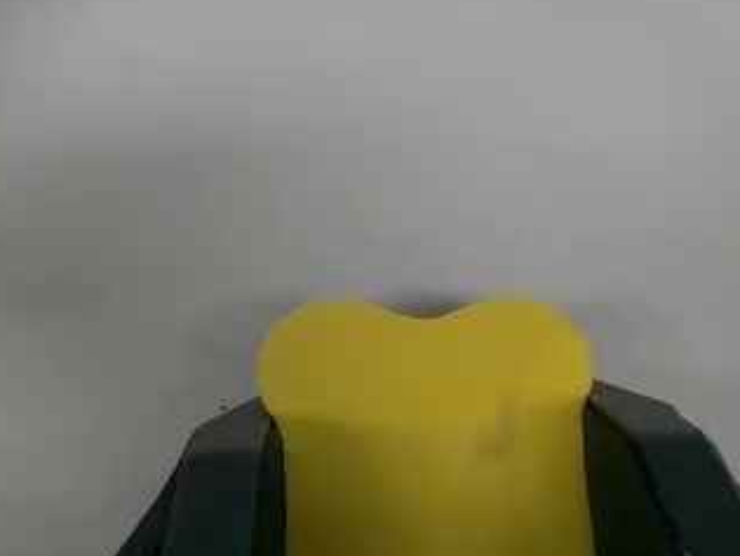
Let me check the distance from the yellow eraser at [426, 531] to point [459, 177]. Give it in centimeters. Approximately 5.0 cm.
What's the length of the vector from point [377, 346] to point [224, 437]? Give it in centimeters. Best guess: 1.9 cm.
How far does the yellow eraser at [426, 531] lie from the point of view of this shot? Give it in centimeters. The yellow eraser at [426, 531] sits about 8.5 cm away.
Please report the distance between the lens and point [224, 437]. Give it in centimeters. Approximately 8.3 cm.
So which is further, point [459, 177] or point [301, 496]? Point [459, 177], by depth.
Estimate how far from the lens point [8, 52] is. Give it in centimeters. 12.0 cm or so.
